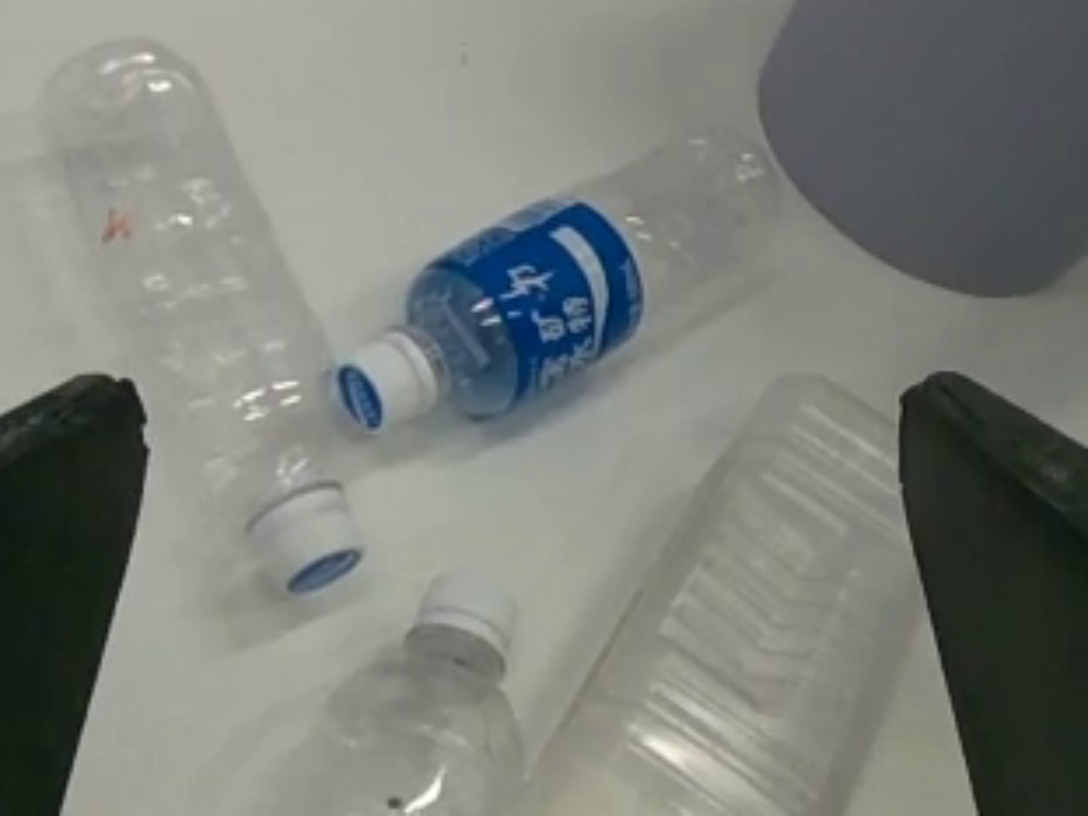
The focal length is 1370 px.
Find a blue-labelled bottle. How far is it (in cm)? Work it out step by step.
Position in the image: (613, 264)
Opposite edges: (522, 210), (594, 361)
Apparent size = √((594 − 522)² + (361 − 210)²) = 167 px
True size ≈ 6.2 cm
Depth = focal length × true size / apparent size = 1370 × 6.2 / 167 = 50.9 cm
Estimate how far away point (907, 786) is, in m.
0.47
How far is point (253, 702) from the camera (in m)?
0.41
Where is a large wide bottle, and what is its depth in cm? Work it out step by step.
Position in the image: (697, 772)
Opposite edges: (592, 672), (837, 814)
Apparent size = √((837 − 592)² + (814 − 672)²) = 283 px
True size ≈ 7.7 cm
Depth = focal length × true size / apparent size = 1370 × 7.7 / 283 = 37.3 cm
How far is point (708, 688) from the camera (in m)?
0.39
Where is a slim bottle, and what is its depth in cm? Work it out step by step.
Position in the image: (225, 337)
Opposite edges: (128, 355), (293, 277)
Apparent size = √((293 − 128)² + (355 − 277)²) = 183 px
True size ≈ 6.2 cm
Depth = focal length × true size / apparent size = 1370 × 6.2 / 183 = 46.4 cm
